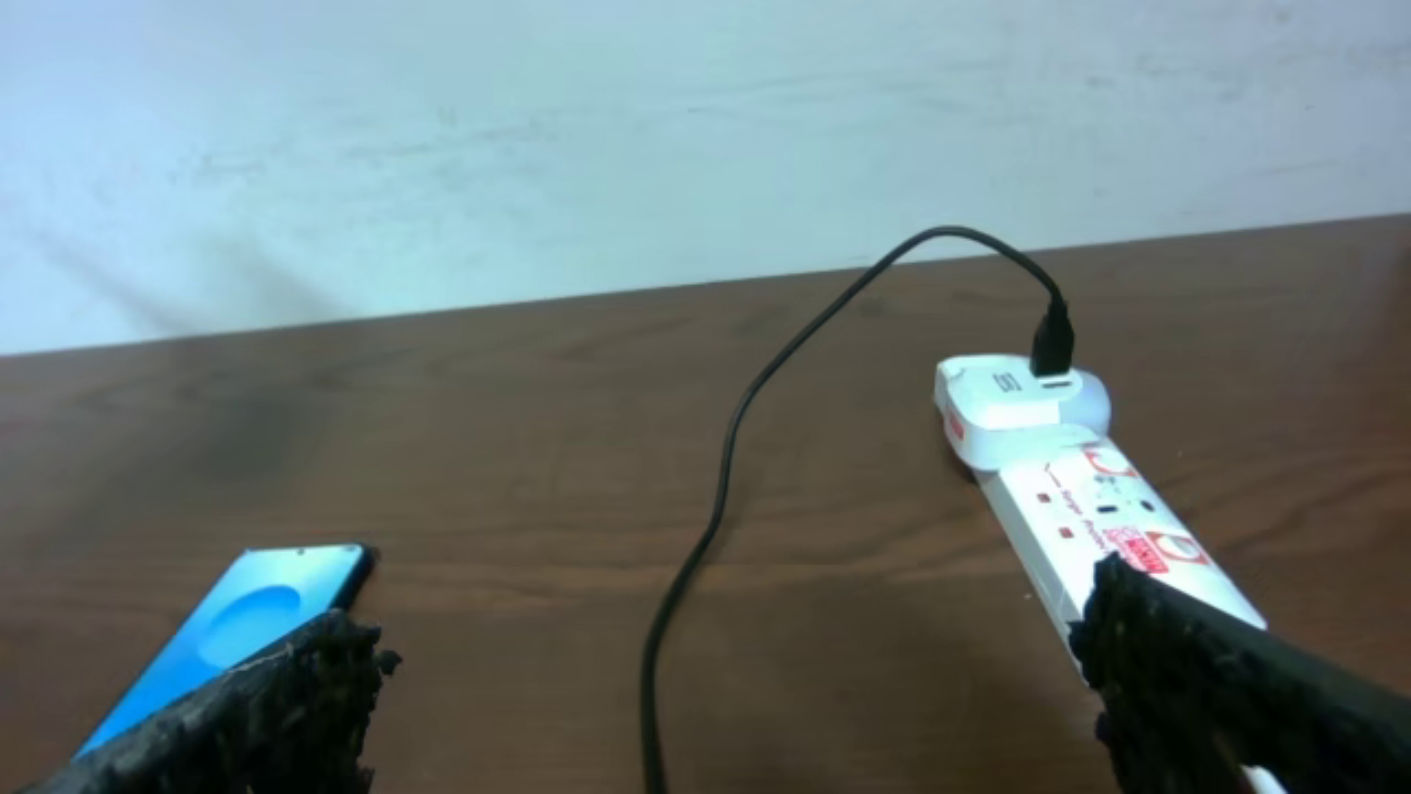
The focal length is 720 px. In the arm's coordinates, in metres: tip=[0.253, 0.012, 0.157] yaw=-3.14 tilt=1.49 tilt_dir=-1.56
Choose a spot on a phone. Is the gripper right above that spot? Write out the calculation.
Phone: pixel (281, 585)
Going straight down, the gripper lands: below the picture
Gap right in the picture: about -0.217 m
Gap up in the picture: about 0.185 m
Picture right, in the arm's axes = (cos(yaw), sin(yaw)) = (cos(-3.14), sin(-3.14)) = (-1.000, -0.002)
Picture up, in the arm's axes = (-sin(yaw), cos(yaw)) = (0.002, -1.000)
Move = gap right * picture right + gap up * picture up = -0.217 * (-1.000, -0.002) + 0.185 * (0.002, -1.000) = (0.217, -0.185) m
New position = tip + move = (0.253, 0.012) + (0.217, -0.185) = (0.470, -0.173) m
Distance to move = sqrt(0.217^2 + (-0.185)^2) = 0.285 m
Lined up (within 0.02 m)? 0.285 >= 0.02, so no
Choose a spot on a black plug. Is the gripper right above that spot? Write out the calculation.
Black plug: pixel (1050, 360)
Going straight down, the gripper lands: below the picture
Gap right in the picture: about 0.152 m
Gap up in the picture: about 0.228 m
Picture right, in the arm's axes = (cos(yaw), sin(yaw)) = (cos(-3.14), sin(-3.14)) = (-1.000, -0.002)
Picture up, in the arm's axes = (-sin(yaw), cos(yaw)) = (0.002, -1.000)
Move = gap right * picture right + gap up * picture up = 0.152 * (-1.000, -0.002) + 0.228 * (0.002, -1.000) = (-0.152, -0.228) m
New position = tip + move = (0.253, 0.012) + (-0.152, -0.228) = (0.101, -0.216) m
Distance to move = sqrt((-0.152)^2 + (-0.228)^2) = 0.274 m
Lined up (within 0.02 m)? 0.274 >= 0.02, so no
